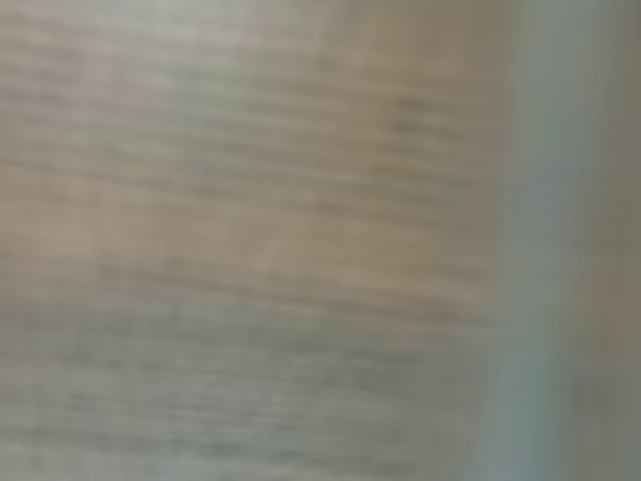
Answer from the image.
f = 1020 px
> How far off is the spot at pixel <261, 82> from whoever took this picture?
5.3in
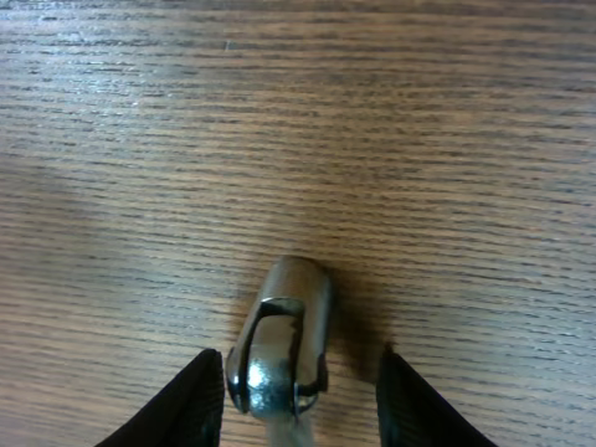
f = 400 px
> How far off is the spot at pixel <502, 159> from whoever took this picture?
3.0in
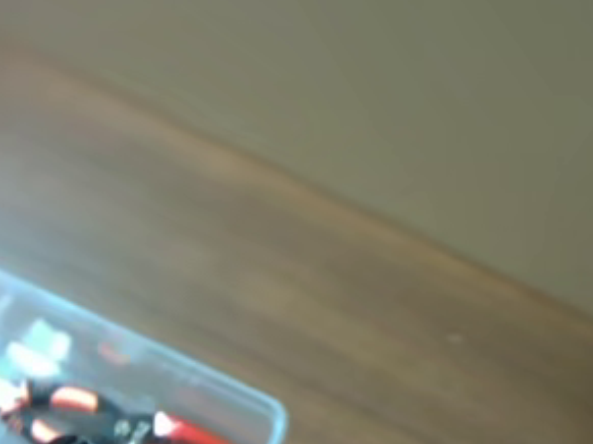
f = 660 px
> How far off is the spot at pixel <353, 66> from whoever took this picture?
25.6in
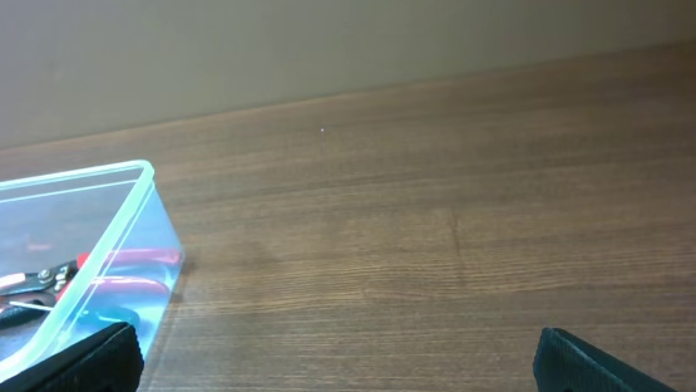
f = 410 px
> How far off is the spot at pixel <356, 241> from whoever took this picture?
14.0in
